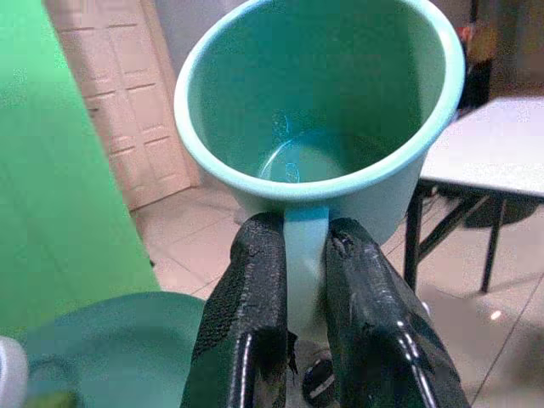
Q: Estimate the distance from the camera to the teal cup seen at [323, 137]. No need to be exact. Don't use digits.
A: sixteen centimetres
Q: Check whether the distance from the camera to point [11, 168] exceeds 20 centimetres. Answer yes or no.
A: yes
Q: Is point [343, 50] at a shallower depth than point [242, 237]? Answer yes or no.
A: no
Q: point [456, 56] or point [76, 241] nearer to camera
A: point [456, 56]
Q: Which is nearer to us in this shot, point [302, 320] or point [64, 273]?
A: point [302, 320]
